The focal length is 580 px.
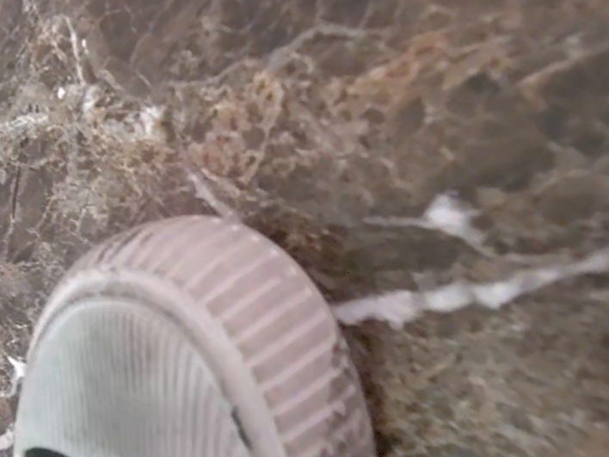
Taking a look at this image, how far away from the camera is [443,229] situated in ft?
0.377

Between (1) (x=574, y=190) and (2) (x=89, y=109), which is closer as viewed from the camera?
(1) (x=574, y=190)

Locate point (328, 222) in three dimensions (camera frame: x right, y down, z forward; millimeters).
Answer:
(4, -1, 127)

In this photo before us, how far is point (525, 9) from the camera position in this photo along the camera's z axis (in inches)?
4.25

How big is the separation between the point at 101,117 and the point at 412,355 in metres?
0.106

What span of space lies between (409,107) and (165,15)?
0.070 metres

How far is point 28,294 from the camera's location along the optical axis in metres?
0.186

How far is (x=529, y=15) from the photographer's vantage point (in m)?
0.108

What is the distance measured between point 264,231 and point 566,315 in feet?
0.208

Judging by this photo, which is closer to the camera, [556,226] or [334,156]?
[556,226]

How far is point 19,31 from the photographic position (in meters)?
0.183

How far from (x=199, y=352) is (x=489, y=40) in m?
0.072

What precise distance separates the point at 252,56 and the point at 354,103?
0.094ft

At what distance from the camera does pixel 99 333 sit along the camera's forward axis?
0.109 metres

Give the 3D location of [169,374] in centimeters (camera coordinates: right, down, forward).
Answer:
(-2.5, 2.5, 10.0)

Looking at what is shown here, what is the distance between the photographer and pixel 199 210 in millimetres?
145

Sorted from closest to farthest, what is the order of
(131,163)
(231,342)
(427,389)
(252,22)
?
(231,342) → (427,389) → (252,22) → (131,163)

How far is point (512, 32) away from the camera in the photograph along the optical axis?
0.109m

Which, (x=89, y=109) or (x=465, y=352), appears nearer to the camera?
(x=465, y=352)

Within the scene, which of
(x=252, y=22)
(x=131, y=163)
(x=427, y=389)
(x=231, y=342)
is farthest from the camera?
(x=131, y=163)

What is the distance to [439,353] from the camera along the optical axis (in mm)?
115

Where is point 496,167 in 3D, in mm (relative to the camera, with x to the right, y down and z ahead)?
(33, -9, 110)

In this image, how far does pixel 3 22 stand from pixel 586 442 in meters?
0.195
